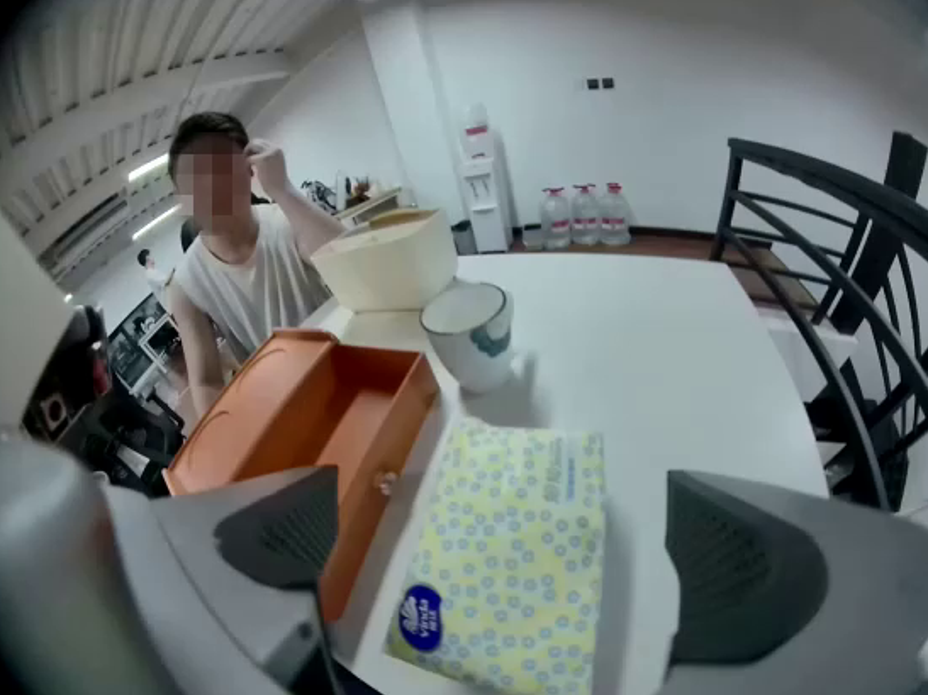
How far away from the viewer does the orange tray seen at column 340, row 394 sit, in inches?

Approximately 10.5 inches.

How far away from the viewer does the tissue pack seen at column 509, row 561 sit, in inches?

Approximately 4.4 inches.

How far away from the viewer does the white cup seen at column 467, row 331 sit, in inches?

Approximately 7.7 inches.

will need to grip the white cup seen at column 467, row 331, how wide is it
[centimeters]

About 7.1 centimeters.

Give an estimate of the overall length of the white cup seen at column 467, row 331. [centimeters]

around 10.5 centimeters

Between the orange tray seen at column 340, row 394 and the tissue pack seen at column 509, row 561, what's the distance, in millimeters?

Around 254 millimeters, point to point.

